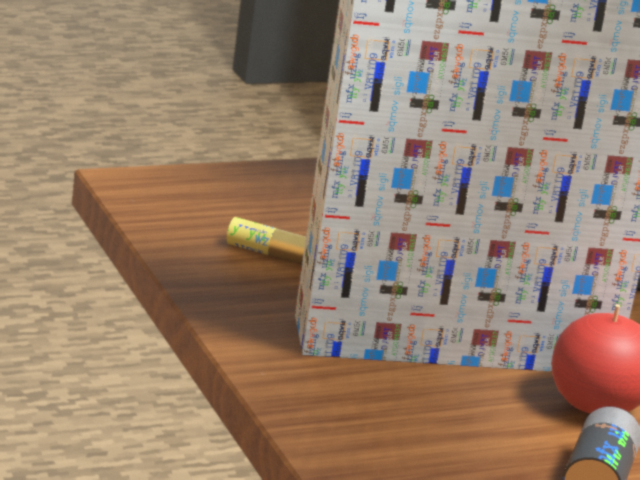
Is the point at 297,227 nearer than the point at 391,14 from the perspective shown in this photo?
No

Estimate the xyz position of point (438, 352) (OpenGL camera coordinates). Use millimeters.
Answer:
(71, -68, -1219)

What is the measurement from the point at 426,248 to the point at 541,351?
0.103m

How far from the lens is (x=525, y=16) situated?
1130 mm

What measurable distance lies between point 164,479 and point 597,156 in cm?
154.9

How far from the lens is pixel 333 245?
3.872 feet

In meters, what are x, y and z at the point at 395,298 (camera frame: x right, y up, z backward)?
(0.045, -0.035, -1.200)

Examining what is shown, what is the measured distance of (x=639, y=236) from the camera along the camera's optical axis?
1.198m

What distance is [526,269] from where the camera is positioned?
47.25 inches

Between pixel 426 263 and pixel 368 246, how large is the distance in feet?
0.121

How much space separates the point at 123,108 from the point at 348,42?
8.743 feet

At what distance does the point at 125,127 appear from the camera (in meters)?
3.679

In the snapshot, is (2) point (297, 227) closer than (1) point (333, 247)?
No

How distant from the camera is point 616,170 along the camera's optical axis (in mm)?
1178

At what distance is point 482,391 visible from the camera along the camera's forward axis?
120.0 centimetres

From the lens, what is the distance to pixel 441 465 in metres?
1.118

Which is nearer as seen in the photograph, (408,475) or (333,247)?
(408,475)
